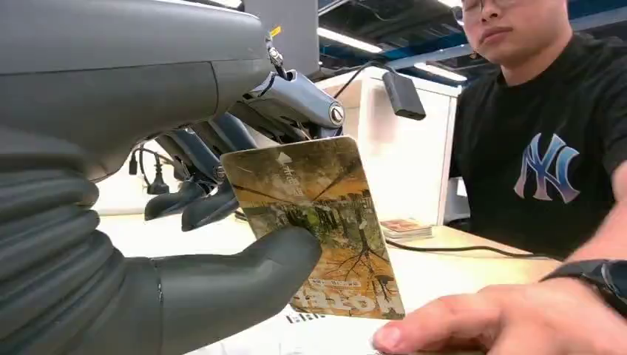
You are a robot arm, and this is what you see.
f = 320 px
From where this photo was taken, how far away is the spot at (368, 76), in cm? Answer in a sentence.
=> It's 43.6 cm away.
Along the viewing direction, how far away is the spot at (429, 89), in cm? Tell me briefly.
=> Somewhere near 49.3 cm.
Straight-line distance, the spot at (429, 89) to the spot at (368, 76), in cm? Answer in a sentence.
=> They're about 11.9 cm apart.
